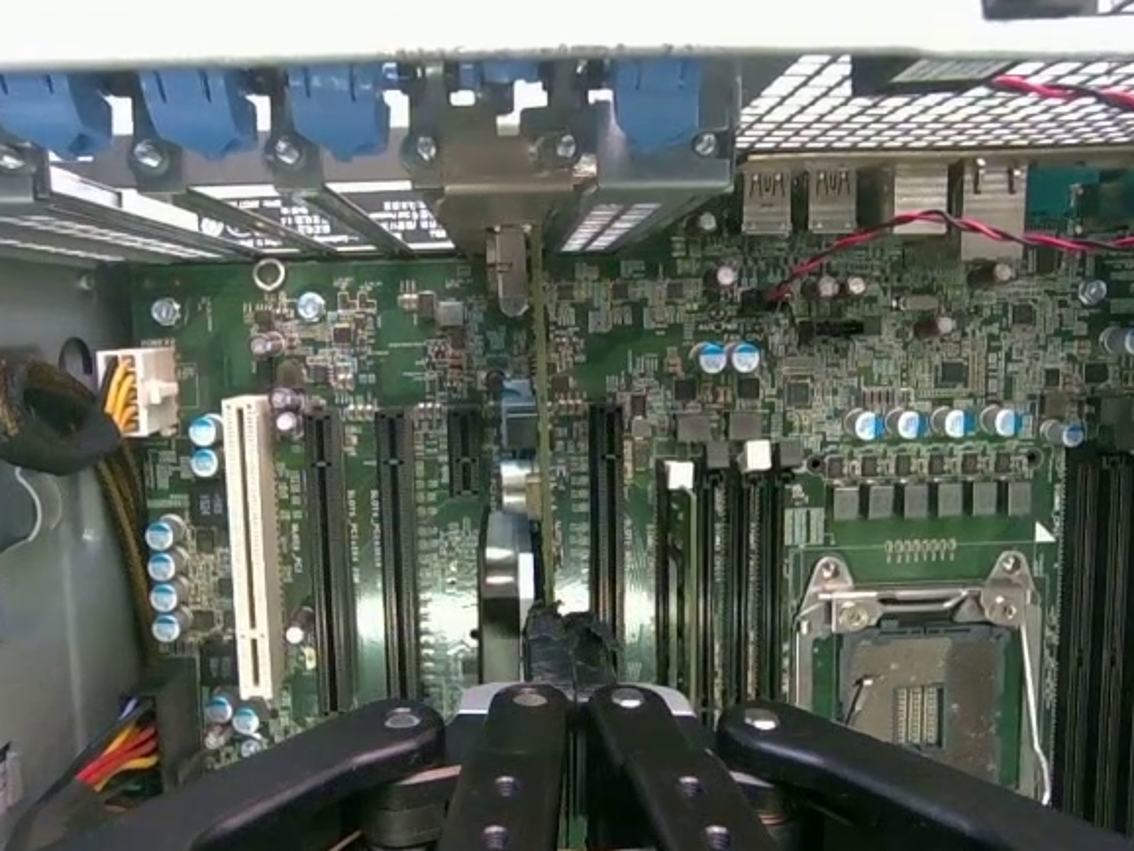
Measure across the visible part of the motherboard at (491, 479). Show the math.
Physical size ≈ 27.5 cm
Edge pixels: (146, 465), (1067, 503)
Apparent size = √((1067 - 146)² + (503 - 465)²) = 922 px
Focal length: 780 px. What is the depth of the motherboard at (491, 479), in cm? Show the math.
Distance = focal length × physical size / apparent size = 780 × 27.5 / 922 = 23.3 cm
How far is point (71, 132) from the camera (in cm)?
10.2
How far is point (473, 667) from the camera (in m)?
0.232
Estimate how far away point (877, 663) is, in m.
0.233
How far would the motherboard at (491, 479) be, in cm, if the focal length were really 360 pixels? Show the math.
Distance = focal length × physical size / apparent size = 360 × 27.5 / 922 = 10.7 cm
